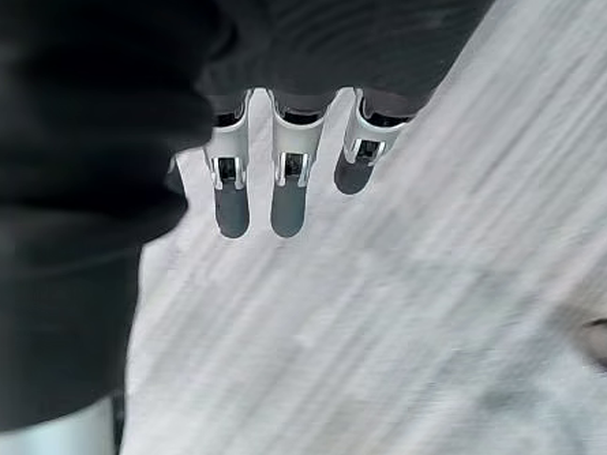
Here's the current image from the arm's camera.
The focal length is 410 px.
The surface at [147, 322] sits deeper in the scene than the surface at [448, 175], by 169 millimeters.
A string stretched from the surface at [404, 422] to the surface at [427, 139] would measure 377 millimeters.
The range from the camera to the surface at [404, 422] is 538 millimeters.
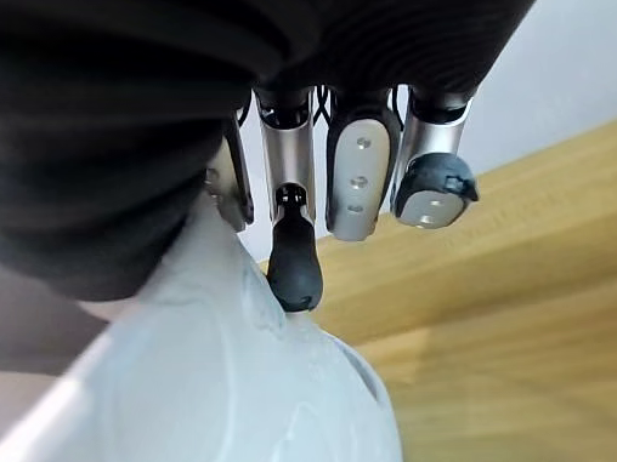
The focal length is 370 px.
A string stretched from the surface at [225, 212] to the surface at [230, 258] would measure 28 millimeters.
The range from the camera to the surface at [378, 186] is 103 millimeters.
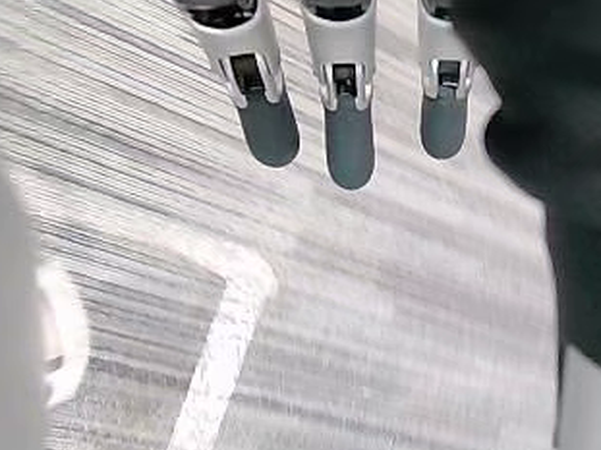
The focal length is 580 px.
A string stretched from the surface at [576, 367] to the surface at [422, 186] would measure 558 millimeters.
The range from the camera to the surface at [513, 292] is 646 millimeters.
